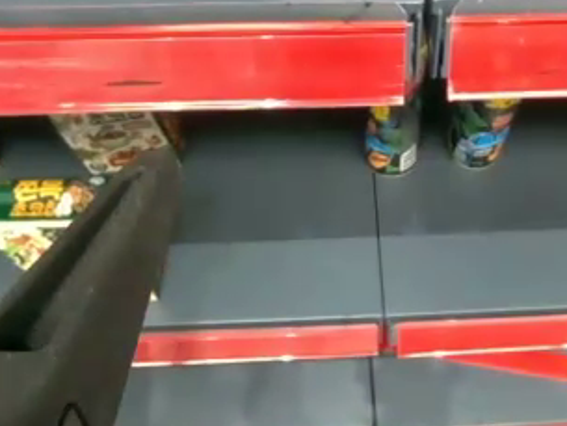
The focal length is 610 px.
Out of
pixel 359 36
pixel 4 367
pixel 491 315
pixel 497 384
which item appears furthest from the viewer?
pixel 497 384

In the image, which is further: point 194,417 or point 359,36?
point 194,417

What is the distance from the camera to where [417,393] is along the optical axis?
0.900 m

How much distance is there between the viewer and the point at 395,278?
575mm

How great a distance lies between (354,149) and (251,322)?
21.5cm

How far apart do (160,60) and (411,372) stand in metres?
0.747

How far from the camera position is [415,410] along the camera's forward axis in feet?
2.909

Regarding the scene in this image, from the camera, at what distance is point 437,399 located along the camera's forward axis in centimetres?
88.6

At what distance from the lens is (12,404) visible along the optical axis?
72 millimetres

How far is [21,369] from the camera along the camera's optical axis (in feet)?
0.252

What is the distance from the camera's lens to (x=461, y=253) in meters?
0.580

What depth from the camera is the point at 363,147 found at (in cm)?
65.6

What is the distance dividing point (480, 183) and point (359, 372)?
1.419 ft

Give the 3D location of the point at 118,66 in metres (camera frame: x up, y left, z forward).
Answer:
(0.072, 0.079, 0.306)

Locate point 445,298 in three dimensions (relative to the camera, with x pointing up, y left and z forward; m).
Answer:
(-0.080, -0.153, 0.559)

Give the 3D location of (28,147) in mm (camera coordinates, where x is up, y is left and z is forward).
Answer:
(79, 298, 771)

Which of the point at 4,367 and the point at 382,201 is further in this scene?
the point at 382,201

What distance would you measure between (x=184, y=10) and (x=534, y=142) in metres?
0.478

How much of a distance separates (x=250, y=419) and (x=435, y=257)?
484 mm

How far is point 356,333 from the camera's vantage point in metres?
0.567

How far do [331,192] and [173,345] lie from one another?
213 mm

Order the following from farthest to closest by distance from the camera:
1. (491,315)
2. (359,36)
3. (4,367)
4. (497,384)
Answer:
(497,384)
(491,315)
(359,36)
(4,367)

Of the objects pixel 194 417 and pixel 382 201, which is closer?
pixel 382 201
